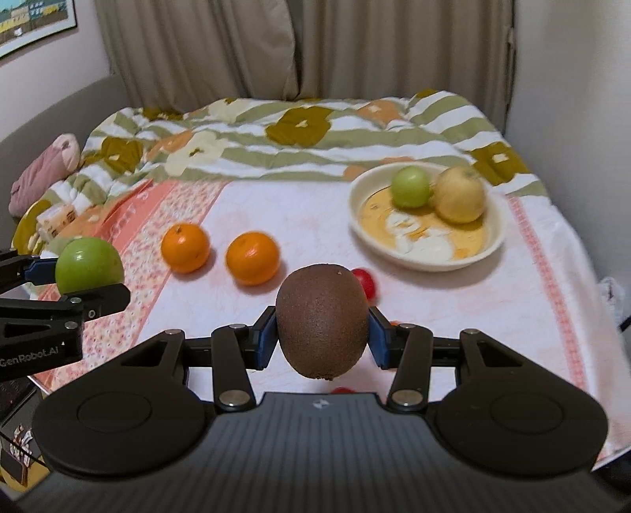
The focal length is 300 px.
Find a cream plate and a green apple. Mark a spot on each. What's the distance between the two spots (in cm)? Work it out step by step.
Cream plate: pixel (378, 178), depth ≈ 39.0 cm
Green apple: pixel (410, 189), depth ≈ 34.2 cm
Difference in the image plane ≈ 3.8 cm
Depth difference = 39.0 − 34.2 = 4.8 cm
Total distance = √(difference in the image plane² + depth difference²) = √(3.8² + 4.8²) = 6.1 cm
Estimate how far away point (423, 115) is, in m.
1.024
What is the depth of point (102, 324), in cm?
26.6
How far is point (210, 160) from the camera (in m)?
0.886
